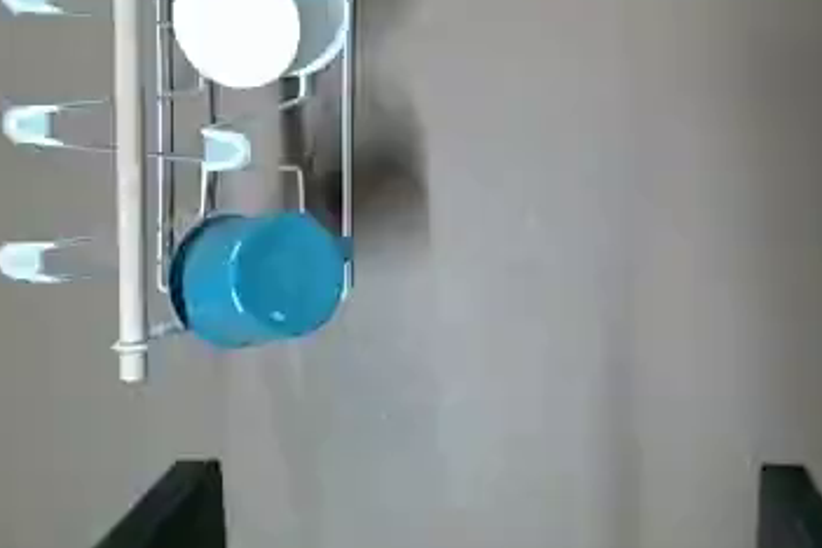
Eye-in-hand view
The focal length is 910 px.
Viewing the camera frame through a mirror by mistake, on which side of the gripper would the white cup at column 256, row 12 seem to be, left or right? Return JSON.
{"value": "right"}

Would cropping away the right half of this picture keep the blue cup at column 256, row 277 in view? Return JSON.
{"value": "yes"}

